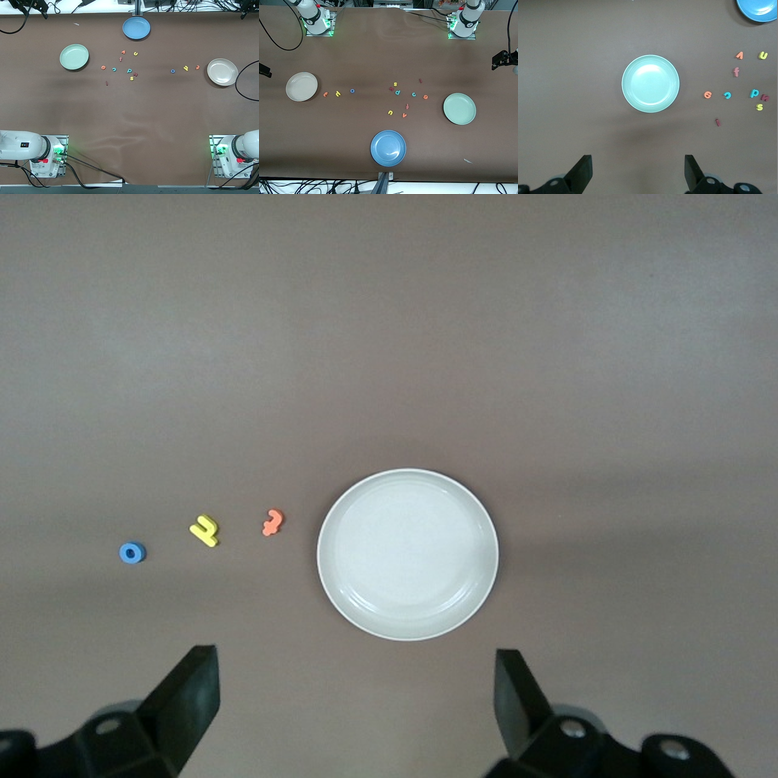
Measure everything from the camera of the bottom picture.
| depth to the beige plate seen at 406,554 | 53.5cm |
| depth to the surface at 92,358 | 50.0cm |
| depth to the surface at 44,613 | 56.0cm |
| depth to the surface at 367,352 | 49.5cm |
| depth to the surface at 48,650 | 57.0cm |
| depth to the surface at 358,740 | 58.9cm |
